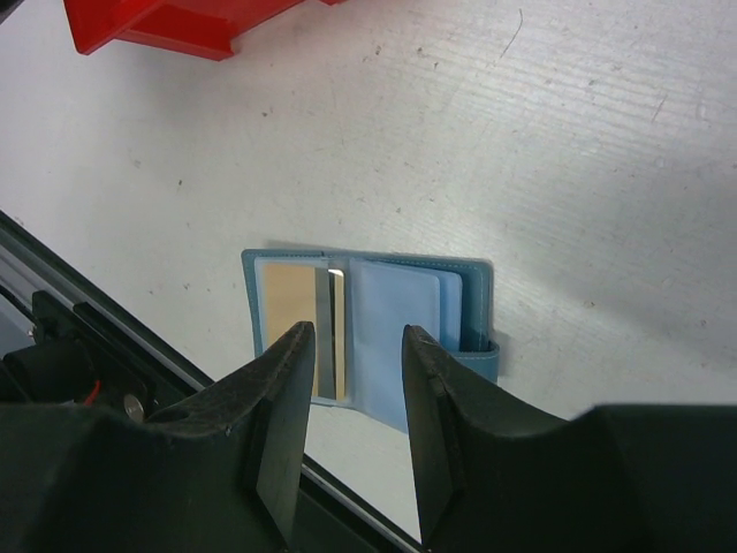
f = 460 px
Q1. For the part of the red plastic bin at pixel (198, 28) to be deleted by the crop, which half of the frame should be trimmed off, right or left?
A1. left

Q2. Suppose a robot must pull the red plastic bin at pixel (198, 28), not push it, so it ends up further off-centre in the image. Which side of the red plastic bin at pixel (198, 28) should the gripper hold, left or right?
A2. left

